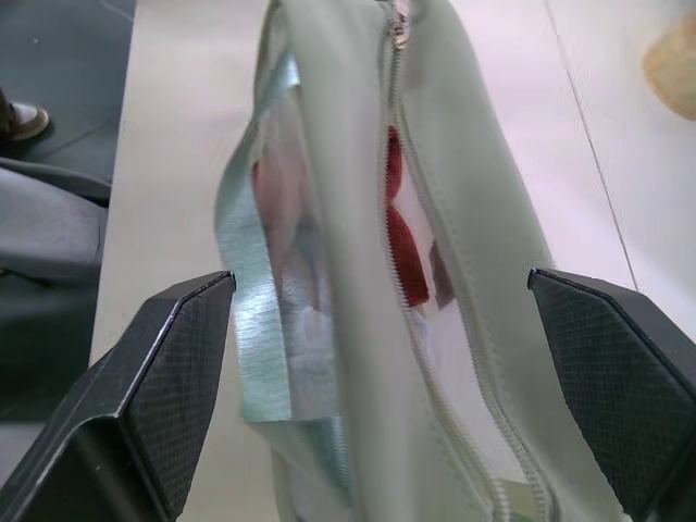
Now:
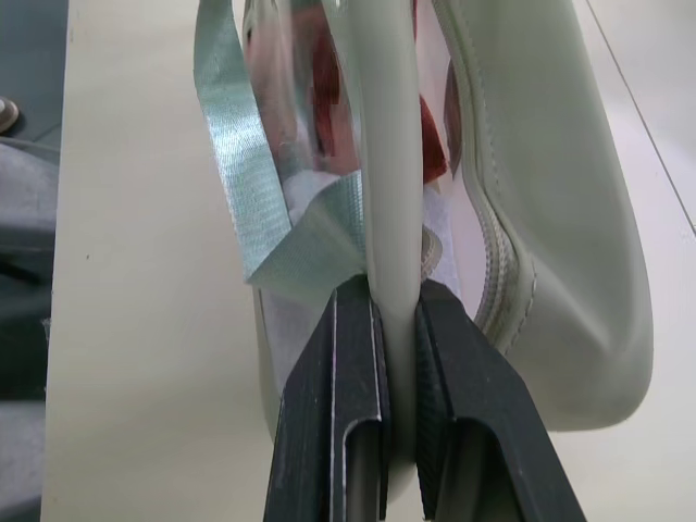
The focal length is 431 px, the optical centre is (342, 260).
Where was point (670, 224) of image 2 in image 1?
hidden
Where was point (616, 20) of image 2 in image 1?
[608, 133]
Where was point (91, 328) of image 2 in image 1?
hidden
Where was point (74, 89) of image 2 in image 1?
[124, 177]
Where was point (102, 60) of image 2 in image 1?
[150, 150]
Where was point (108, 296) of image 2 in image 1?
hidden
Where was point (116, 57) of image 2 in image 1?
[162, 148]
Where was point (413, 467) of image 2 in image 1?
on the gripper
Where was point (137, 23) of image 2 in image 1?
[182, 116]
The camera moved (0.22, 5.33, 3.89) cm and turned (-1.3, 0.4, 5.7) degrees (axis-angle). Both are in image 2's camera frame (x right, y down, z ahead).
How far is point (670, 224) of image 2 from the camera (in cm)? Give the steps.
Same point in image 1: hidden, so can't triangulate
Estimated depth: about 29.1 cm
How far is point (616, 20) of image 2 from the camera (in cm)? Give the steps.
Same point in image 1: (608, 133)
Lens distortion: small
With the camera's turn undone = (608, 133) rotated by (1.3, -0.4, -5.7) degrees = (591, 97)
Disparity in y = 97 - 20 = 77 px
Pixels from centre = 97 - 260 = -163 px
Depth = (focal length * move down - pixels from centre * move ahead) / disparity = (431 * 5.33 - (-163) * 3.89) / 77 = (2297.23 - (-634.07)) / 77 = 2931.3 / 77 = 38.1 cm
